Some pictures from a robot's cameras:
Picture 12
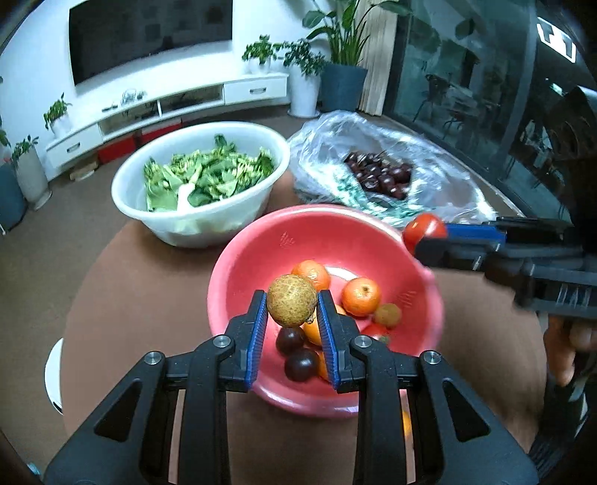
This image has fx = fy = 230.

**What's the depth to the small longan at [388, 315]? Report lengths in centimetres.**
The camera is 19.3 centimeters from the small longan at [388, 315].

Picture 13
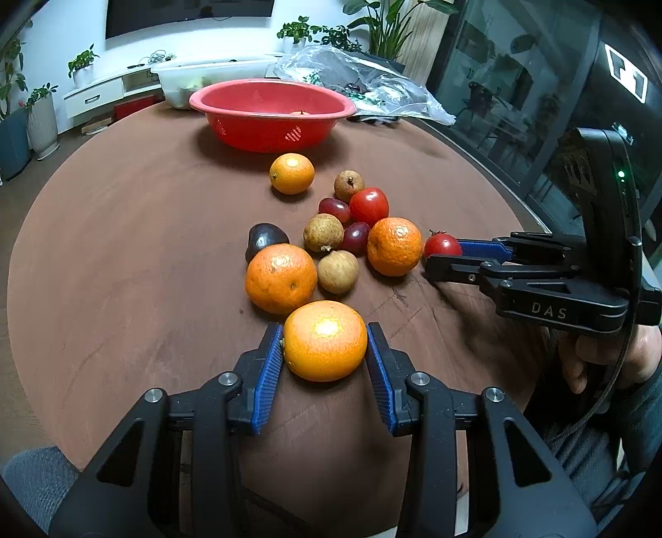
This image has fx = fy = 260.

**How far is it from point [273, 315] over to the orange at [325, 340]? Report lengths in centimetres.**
Close to 4.9 centimeters.

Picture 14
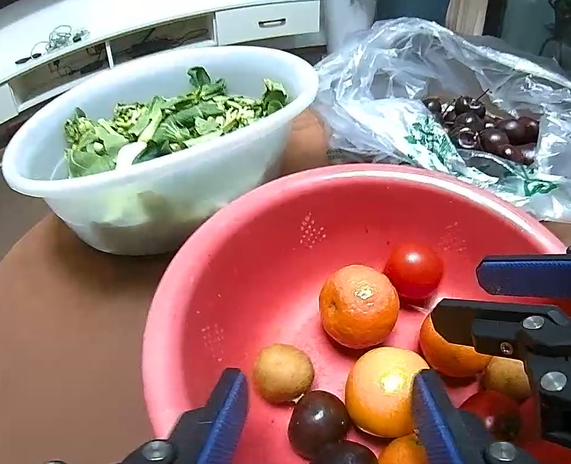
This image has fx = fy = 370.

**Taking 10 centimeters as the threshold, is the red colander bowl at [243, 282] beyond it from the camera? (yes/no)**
Yes

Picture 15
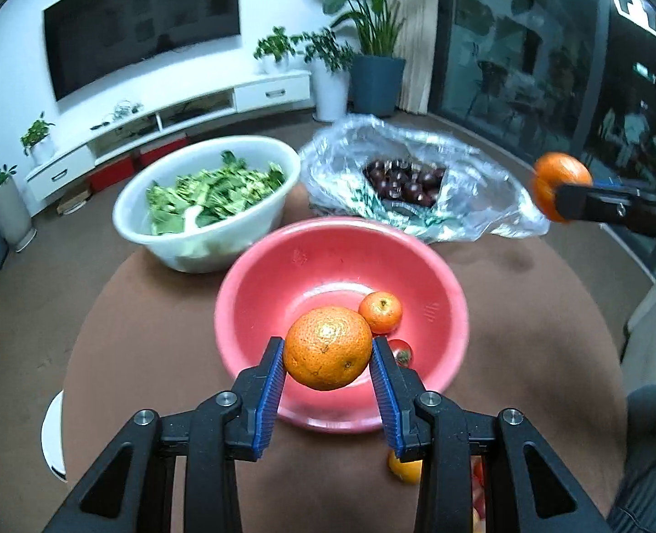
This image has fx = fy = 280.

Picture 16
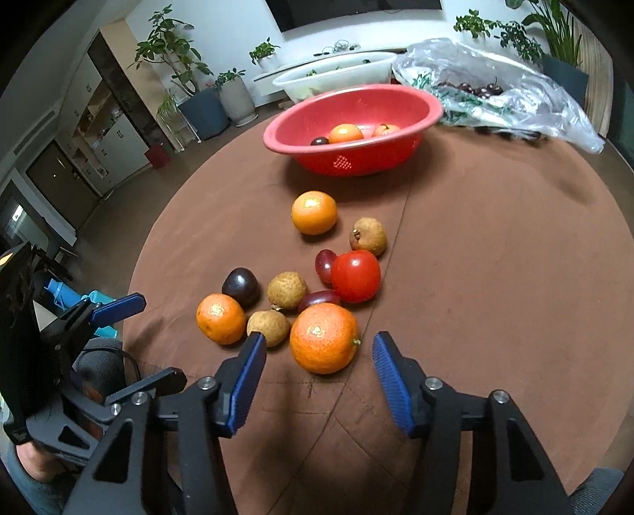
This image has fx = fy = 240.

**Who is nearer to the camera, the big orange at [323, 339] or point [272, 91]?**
It looks like the big orange at [323, 339] is nearer.

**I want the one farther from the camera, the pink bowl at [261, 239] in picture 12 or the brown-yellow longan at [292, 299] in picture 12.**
The pink bowl is deeper.

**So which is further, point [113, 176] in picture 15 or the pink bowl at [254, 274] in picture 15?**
Point [113, 176] in picture 15 is deeper.

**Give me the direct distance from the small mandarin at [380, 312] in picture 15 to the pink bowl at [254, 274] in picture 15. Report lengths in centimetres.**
~11.5 centimeters

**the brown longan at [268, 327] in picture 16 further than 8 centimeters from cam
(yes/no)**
Yes

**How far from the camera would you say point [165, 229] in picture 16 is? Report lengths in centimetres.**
That's 31.1 centimeters.

